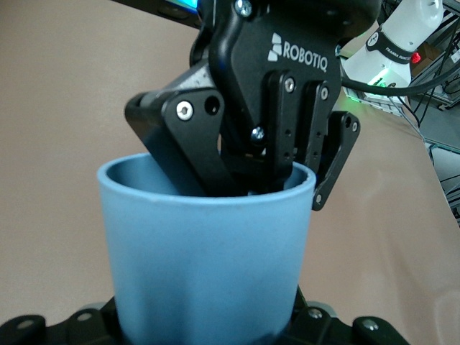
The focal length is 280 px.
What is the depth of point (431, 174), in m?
0.76
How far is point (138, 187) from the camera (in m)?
0.12
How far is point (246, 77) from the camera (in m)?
0.11
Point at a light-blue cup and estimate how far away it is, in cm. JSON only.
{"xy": [205, 267], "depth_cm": 8.0}
